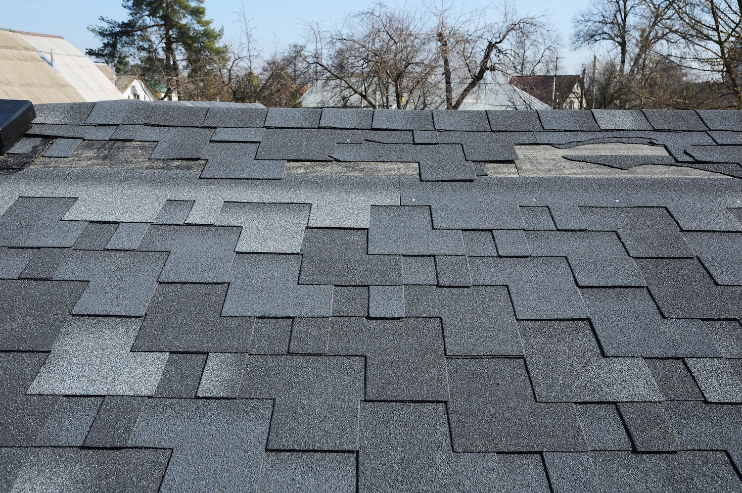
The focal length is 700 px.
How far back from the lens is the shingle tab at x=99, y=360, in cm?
145.0
